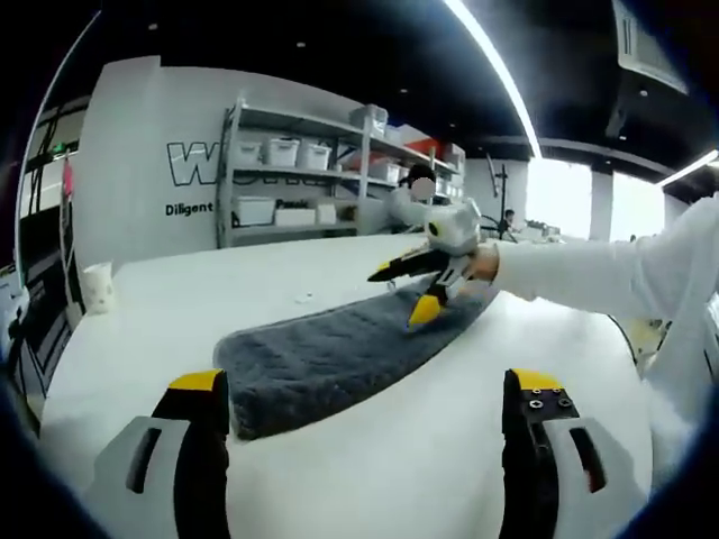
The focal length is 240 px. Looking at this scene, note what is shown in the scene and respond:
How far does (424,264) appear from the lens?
385 mm

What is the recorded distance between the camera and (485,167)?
5164mm

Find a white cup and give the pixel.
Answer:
[98, 286]

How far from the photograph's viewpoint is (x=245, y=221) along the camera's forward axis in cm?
201.5

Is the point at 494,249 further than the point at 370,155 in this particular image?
No

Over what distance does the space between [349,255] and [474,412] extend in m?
0.677

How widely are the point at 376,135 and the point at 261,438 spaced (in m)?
3.117

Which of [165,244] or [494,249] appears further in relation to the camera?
[165,244]

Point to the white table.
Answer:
(157,327)

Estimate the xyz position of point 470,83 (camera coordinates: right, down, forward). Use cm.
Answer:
(151.8, -265.8, 237.5)

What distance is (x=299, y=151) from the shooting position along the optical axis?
6.900 feet

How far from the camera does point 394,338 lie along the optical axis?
294 millimetres

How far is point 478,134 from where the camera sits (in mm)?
4250

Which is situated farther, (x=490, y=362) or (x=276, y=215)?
(x=276, y=215)

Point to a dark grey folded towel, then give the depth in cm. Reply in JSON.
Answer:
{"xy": [337, 359], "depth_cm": 24.3}

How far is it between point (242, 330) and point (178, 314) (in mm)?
143

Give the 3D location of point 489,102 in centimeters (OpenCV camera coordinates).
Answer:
(203.5, -271.0, 276.4)

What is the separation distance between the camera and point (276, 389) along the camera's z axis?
169 mm

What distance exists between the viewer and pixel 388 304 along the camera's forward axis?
39.8cm

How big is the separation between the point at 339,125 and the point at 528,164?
5146mm
